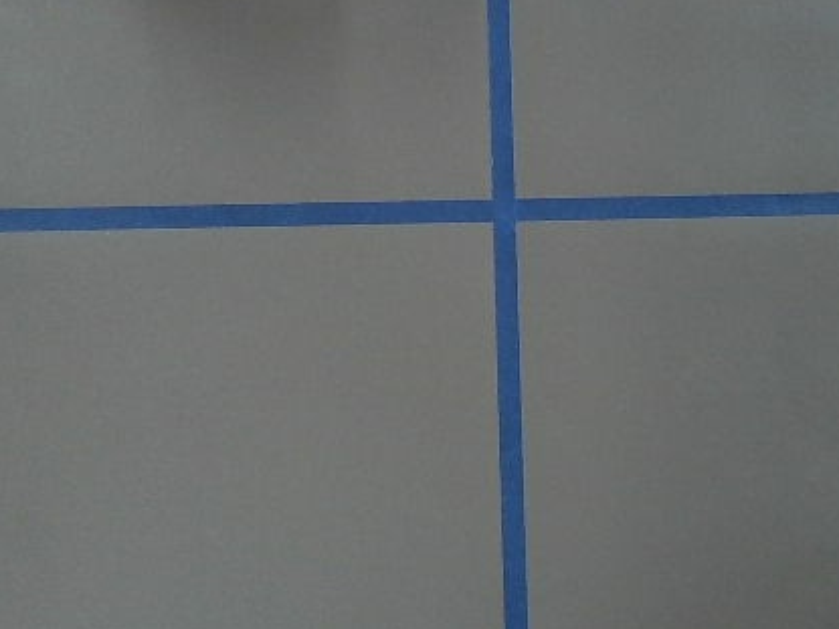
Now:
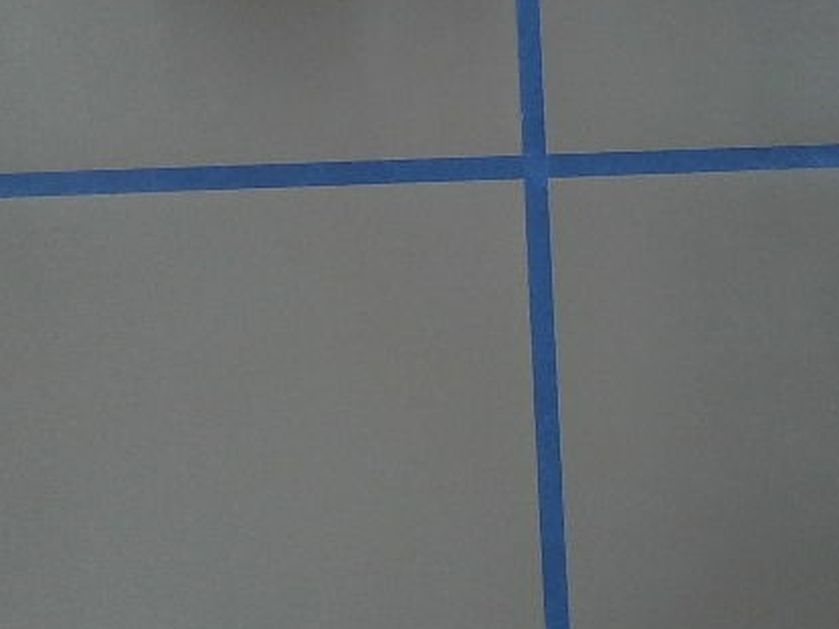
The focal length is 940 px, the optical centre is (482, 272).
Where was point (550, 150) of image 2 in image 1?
[519, 195]
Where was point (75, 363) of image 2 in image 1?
[61, 391]
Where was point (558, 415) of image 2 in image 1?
[522, 449]
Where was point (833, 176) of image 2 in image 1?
[789, 224]
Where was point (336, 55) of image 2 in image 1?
[317, 102]
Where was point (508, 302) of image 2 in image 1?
[476, 340]
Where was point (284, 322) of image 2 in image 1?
[261, 356]
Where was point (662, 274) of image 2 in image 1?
[623, 315]
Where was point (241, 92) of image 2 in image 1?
[225, 135]
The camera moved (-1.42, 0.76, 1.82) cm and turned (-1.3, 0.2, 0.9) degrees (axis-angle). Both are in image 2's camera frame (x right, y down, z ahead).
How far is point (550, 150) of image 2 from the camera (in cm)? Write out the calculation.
In image 1: (519, 195)
Lens distortion: small
Without the rotation = (519, 195) rotated by (1.3, -0.2, -0.9) degrees = (514, 173)
Shift in x = 514 − 550 = -36 px
Pixels from centre = 514 − 482 = 32 px
Depth = (focal length × move right − pixels from centre × move ahead) ÷ shift = (940 × (-1.42) − 32 × 1.82) ÷ (-36) = (-1334.8 − 58.24) ÷ (-36) = -1393.04 ÷ (-36) = 38.7 cm
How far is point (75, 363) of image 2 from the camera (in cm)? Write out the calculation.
In image 1: (61, 391)
Lens distortion: small
Without the rotation = (61, 391) rotated by (1.3, -0.2, -0.9) degrees = (60, 376)
Shift in x = 60 − 75 = -15 px
Pixels from centre = 60 − 482 = -422 px
Depth = (focal length × move right − pixels from centre × move ahead) ÷ shift = (940 × (-1.42) − (-422) × 1.82) ÷ (-15) = (-1334.8 − (-768.04)) ÷ (-15) = -566.76 ÷ (-15) = 37.8 cm
